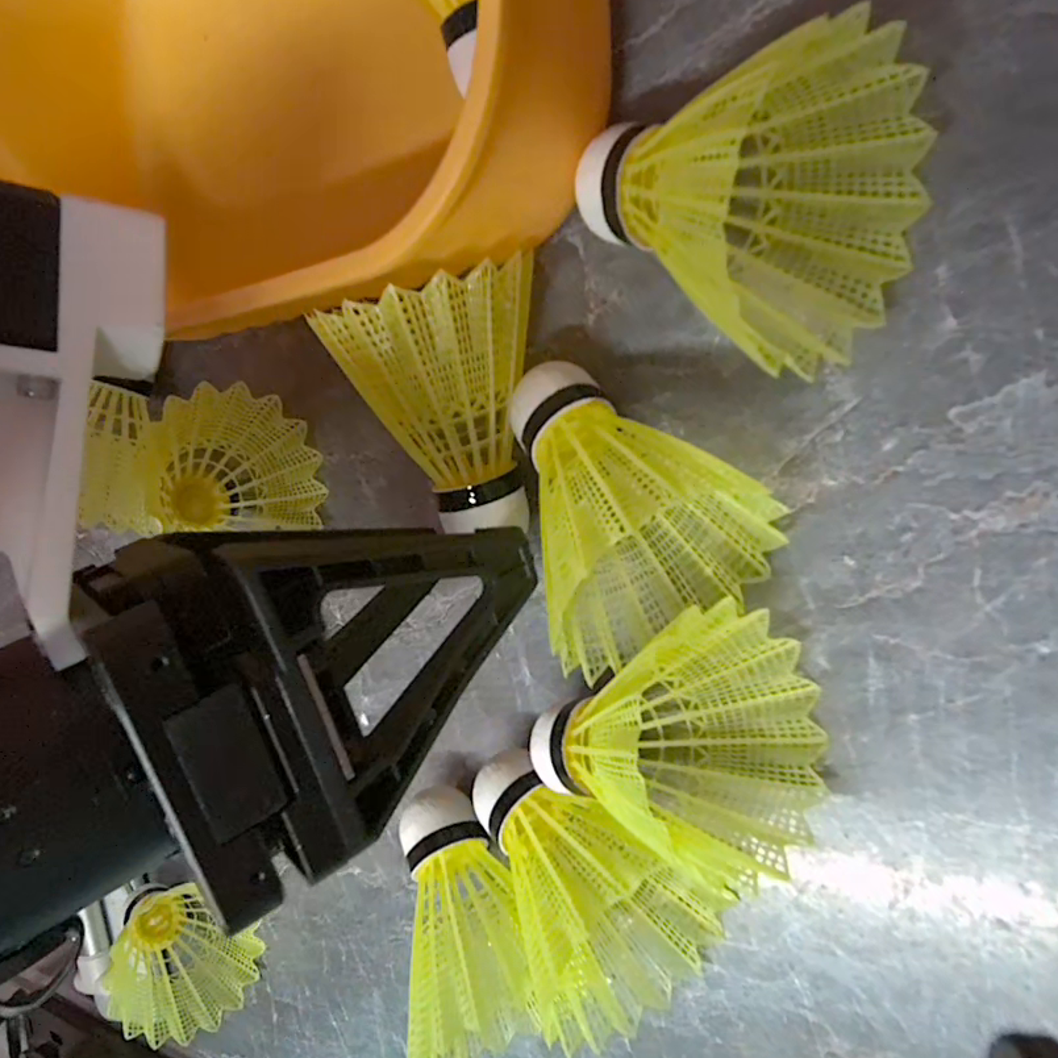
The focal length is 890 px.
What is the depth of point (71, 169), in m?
0.335
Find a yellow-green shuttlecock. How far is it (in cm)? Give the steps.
Location: (771, 195)
Opposite edges: (721, 80), (855, 331)
Size in pixels = √((855 − 721)² + (331 − 80)²) = 285 px
True size ≈ 6.0 cm
Depth = focal length × true size / size in pixels = 890 × 6.0 / 285 = 18.7 cm
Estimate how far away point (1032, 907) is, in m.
0.205
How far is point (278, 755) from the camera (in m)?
0.183
